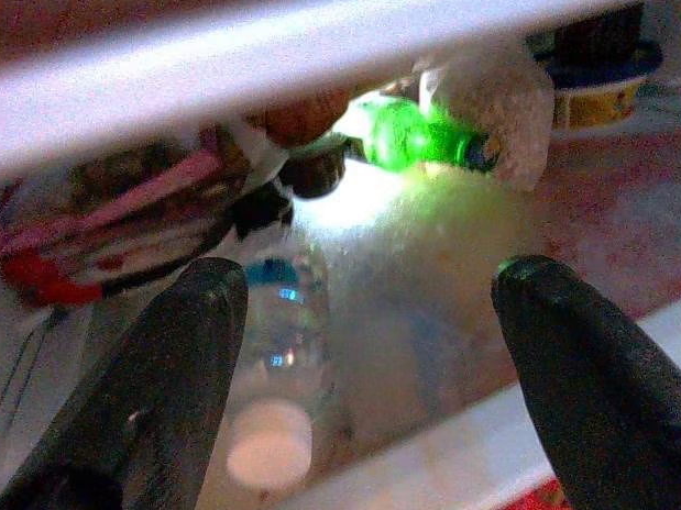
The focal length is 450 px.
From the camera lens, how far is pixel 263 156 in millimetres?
322

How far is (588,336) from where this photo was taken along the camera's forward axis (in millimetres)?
69

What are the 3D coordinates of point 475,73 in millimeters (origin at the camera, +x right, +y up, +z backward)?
(106, 142, -348)

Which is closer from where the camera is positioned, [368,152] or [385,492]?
[385,492]

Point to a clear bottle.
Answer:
[275,365]

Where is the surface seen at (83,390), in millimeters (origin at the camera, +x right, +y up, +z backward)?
(-35, -19, -61)

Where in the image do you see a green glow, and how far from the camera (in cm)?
(413, 137), 39.6 cm

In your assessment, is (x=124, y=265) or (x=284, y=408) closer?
(x=284, y=408)

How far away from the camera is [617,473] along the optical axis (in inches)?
2.46

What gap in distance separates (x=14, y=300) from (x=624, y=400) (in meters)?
0.342

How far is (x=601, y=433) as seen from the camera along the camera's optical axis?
0.066 meters

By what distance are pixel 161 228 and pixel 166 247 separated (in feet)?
0.048

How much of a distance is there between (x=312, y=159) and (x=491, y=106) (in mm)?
145

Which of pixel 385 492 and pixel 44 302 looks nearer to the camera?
pixel 385 492

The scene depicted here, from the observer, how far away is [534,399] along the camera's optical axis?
0.086 m

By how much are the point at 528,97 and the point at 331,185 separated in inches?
6.75

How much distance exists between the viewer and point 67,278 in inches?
11.79

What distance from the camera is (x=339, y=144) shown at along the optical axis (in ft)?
1.304

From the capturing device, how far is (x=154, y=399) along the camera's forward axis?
60 mm
